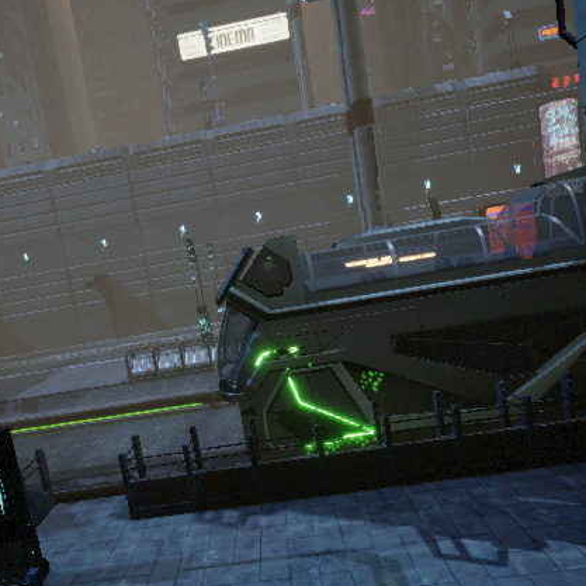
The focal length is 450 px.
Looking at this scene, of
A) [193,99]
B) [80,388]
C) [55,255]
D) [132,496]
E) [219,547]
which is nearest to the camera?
[219,547]

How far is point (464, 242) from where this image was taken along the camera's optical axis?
33957mm

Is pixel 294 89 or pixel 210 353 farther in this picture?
pixel 294 89

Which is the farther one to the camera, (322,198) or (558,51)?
(558,51)

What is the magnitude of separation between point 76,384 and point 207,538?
49.7 feet

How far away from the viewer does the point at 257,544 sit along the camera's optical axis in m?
6.84

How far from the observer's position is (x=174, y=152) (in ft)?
107

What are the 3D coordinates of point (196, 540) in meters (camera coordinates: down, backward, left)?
(4.08, -7.09, 1.62)

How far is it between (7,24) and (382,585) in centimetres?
5746

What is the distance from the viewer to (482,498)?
750 centimetres

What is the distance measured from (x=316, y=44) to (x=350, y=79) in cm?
6906

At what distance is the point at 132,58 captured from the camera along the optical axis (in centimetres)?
6806

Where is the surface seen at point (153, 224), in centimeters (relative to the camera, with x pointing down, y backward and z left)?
(-506, -3254, 1043)

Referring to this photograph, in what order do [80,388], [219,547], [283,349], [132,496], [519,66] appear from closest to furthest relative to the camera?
[219,547] → [132,496] → [283,349] → [80,388] → [519,66]

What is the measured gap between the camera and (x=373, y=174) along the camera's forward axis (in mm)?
20168

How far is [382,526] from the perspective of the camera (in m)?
7.01

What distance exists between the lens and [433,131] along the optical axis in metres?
33.1

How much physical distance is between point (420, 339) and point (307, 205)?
979 inches

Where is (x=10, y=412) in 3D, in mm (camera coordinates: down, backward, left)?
(5236, -18118, 12381)

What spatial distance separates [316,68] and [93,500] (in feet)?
277

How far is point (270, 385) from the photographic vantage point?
9.71 metres

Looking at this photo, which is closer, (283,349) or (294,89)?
(283,349)

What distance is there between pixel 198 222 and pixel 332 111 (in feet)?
40.5
